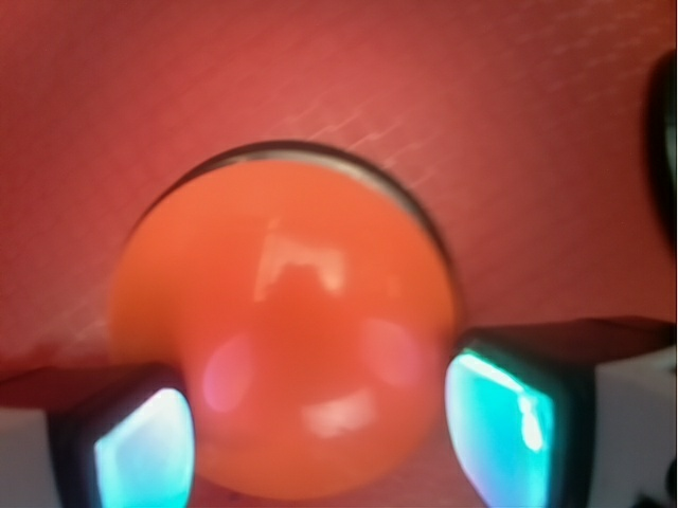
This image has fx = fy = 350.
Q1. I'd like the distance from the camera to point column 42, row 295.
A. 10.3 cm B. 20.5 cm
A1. A.

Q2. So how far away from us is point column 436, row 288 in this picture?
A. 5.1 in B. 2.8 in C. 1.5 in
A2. B.

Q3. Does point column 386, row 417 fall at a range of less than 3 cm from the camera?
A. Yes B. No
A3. B.

